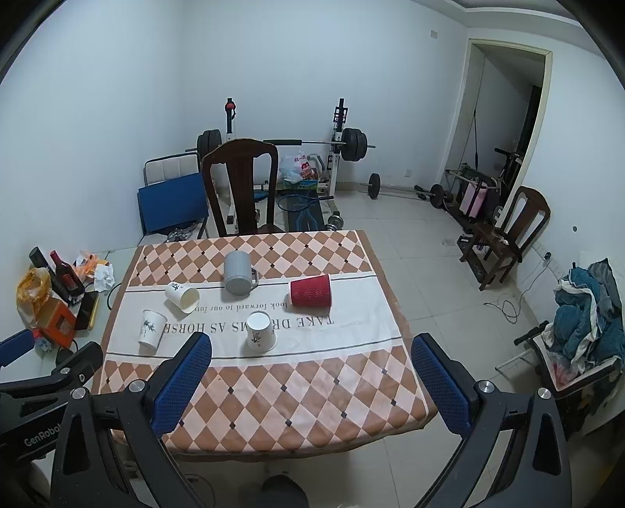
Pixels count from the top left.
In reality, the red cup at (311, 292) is 3.9 inches wide.
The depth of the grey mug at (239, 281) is 23.6 inches.
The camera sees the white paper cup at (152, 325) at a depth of 18.8 inches.
